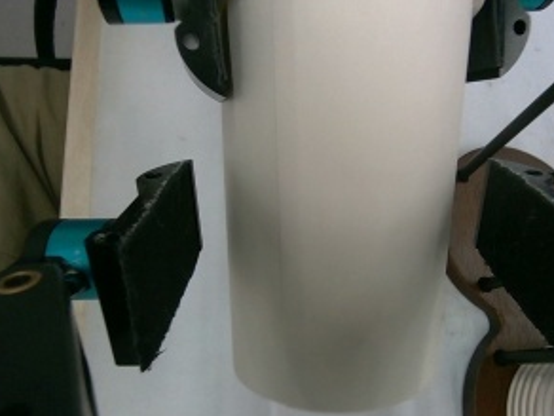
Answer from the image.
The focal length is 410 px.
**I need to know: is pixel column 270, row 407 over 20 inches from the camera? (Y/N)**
N

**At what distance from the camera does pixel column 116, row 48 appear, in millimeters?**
245 millimeters

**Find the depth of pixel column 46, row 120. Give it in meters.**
0.31 meters

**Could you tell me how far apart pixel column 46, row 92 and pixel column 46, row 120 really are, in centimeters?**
3 centimeters

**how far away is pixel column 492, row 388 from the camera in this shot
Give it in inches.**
8 inches

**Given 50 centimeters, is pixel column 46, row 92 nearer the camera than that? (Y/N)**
Y

